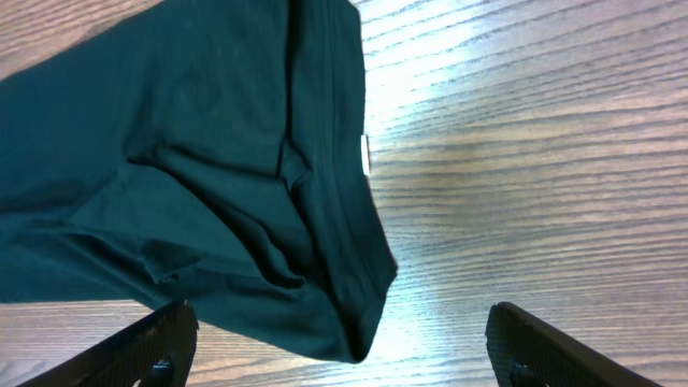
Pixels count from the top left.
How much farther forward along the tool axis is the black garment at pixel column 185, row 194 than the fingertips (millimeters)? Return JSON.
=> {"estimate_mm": 158}
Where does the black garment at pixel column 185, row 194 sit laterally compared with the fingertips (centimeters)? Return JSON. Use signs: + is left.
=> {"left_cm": 11.4}
